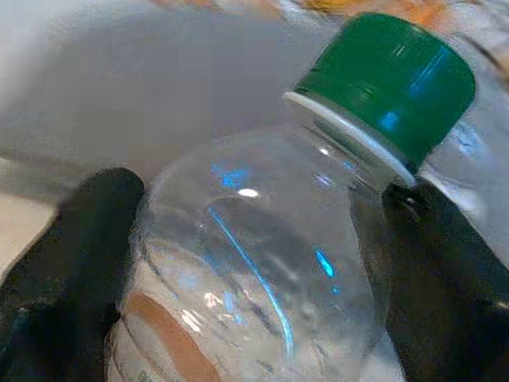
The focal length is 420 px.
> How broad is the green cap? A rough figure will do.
Best guess: 3 cm.
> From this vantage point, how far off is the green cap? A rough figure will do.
7 cm or so.
